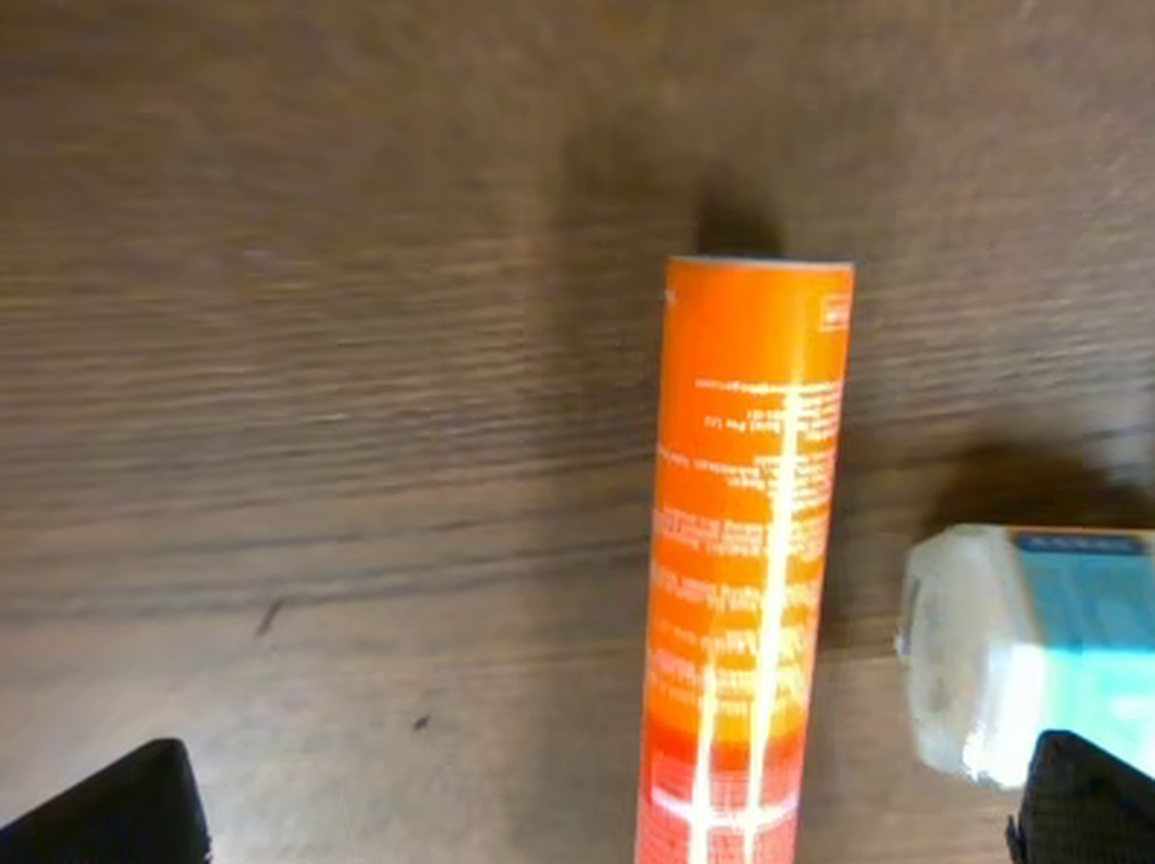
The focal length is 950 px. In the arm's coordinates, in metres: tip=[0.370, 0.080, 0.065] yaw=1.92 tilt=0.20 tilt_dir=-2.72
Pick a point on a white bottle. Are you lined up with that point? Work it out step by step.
White bottle: at (1104, 635)
Where the gripper would land: (623, 535)
Gap right in the image ≈ 0.068 m
Gap up in the image ≈ 0.000 m
Image right, in the arm's axes = (cos(yaw), sin(yaw)) = (cos(1.92), sin(1.92)) = (-0.342, 0.940)
Image up, in the arm's axes = (-sin(yaw), cos(yaw)) = (-0.940, -0.342)
Move = gap right · image right + gap up · image up = 0.068 · (-0.342, 0.940) + 0.000 · (-0.940, -0.342) = (-0.023, 0.064) m
New position = tip + move = (0.370, 0.080) + (-0.023, 0.064) = (0.347, 0.144) m
Distance to move = √((-0.023)² + 0.064²) = 0.068 m
Lined up (within 0.02 m)? 0.068 ≥ 0.02, so no
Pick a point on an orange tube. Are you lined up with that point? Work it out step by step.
Orange tube: at (754, 315)
Where the gripper would land: (623, 535)
Gap right in the image ≈ 0.018 m
Gap up in the image ≈ 0.043 m
Image right, in the arm's axes = (cos(yaw), sin(yaw)) = (cos(1.92), sin(1.92)) = (-0.342, 0.940)
Image up, in the arm's axes = (-sin(yaw), cos(yaw)) = (-0.940, -0.342)
Move = gap right · image right + gap up · image up = 0.018 · (-0.342, 0.940) + 0.043 · (-0.940, -0.342) = (-0.047, 0.002) m
New position = tip + move = (0.370, 0.080) + (-0.047, 0.002) = (0.323, 0.082) m
Distance to move = √((-0.047)² + 0.002²) = 0.047 m
Lined up (within 0.02 m)? 0.047 ≥ 0.02, so no
